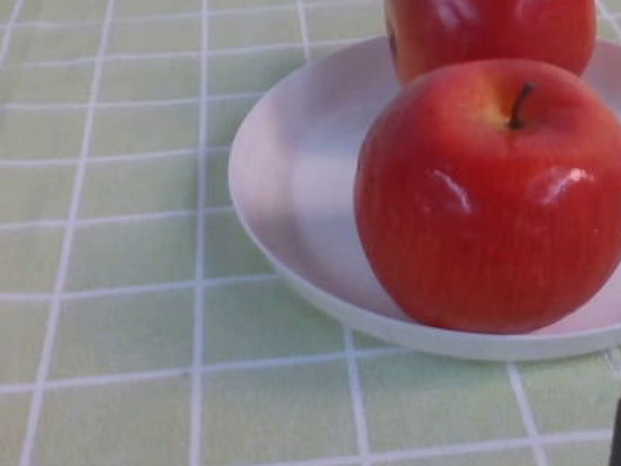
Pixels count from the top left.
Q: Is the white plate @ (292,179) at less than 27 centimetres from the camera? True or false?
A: False
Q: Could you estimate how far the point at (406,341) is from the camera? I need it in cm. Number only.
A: 27.7
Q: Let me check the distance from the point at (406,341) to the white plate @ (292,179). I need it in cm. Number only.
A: 10.3
